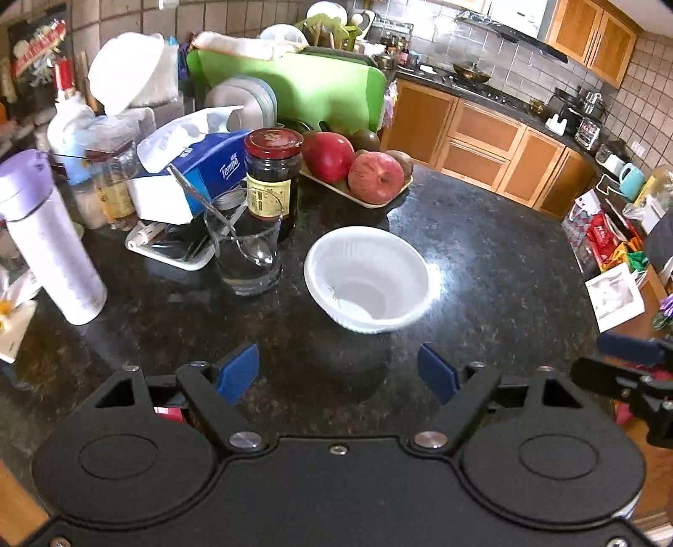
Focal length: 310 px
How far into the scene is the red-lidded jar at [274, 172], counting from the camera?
32.6 cm.

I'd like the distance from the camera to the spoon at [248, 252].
33.0 cm.

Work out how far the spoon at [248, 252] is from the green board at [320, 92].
38.4 cm.

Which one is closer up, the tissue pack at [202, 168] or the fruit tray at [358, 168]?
The tissue pack.

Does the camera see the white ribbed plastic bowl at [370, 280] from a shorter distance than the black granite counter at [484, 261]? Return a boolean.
True

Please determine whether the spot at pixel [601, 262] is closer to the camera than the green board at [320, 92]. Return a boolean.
False

